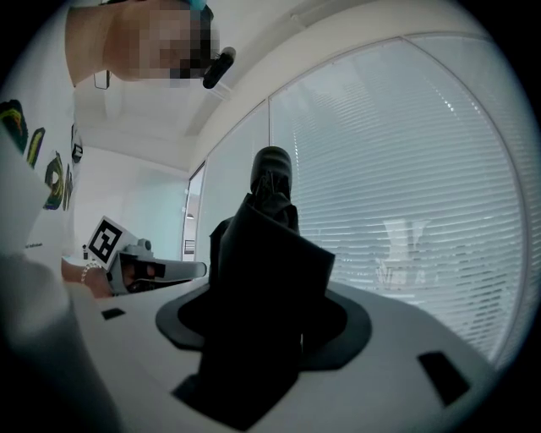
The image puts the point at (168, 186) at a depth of 1.8 meters.
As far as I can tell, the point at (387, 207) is 0.3 meters from the camera.
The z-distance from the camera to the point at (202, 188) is 1.4 meters.
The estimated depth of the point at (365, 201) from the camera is 0.4 meters.
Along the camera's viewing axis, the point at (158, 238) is 1.6 meters out.
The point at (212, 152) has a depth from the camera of 1.4 meters.
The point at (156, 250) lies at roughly 1.6 meters from the camera.
